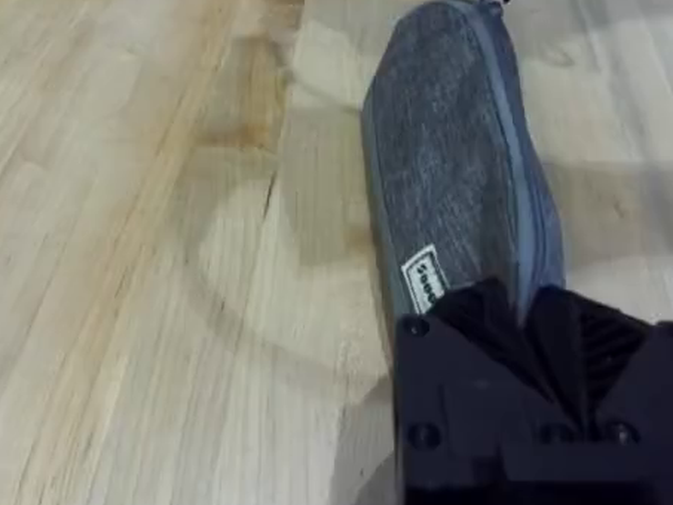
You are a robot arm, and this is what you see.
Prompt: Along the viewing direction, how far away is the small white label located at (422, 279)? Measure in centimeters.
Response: It's roughly 22.3 cm from the lens.

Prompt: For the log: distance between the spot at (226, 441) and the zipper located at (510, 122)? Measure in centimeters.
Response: The distance is about 17.6 cm.

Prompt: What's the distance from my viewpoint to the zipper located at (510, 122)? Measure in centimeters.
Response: The zipper located at (510, 122) sits about 21.4 cm away.

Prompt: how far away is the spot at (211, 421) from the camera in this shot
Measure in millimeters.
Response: Maybe 236 mm.

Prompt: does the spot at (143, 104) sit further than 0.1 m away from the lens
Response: Yes

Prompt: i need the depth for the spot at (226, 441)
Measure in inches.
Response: Estimated at 9.1 in.

